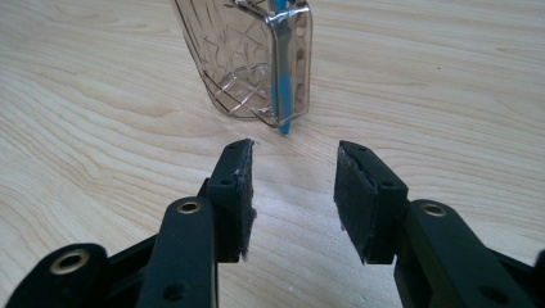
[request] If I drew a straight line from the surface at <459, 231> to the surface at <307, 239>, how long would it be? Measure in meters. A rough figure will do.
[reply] 0.09 meters.
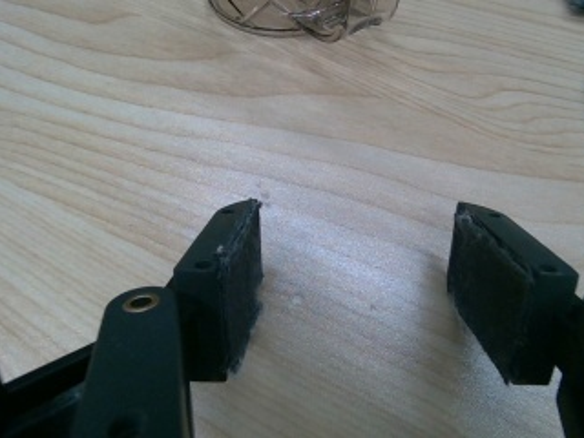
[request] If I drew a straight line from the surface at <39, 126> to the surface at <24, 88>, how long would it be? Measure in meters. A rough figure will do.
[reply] 0.02 meters.
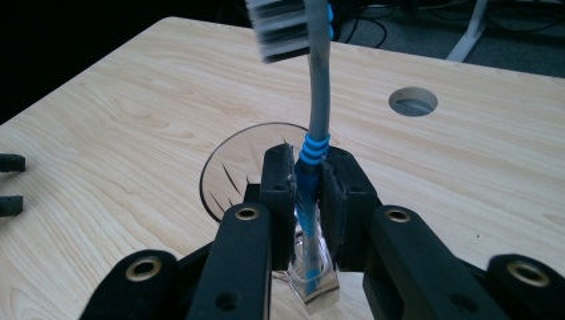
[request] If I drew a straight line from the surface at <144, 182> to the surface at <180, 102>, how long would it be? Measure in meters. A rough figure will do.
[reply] 0.14 meters.
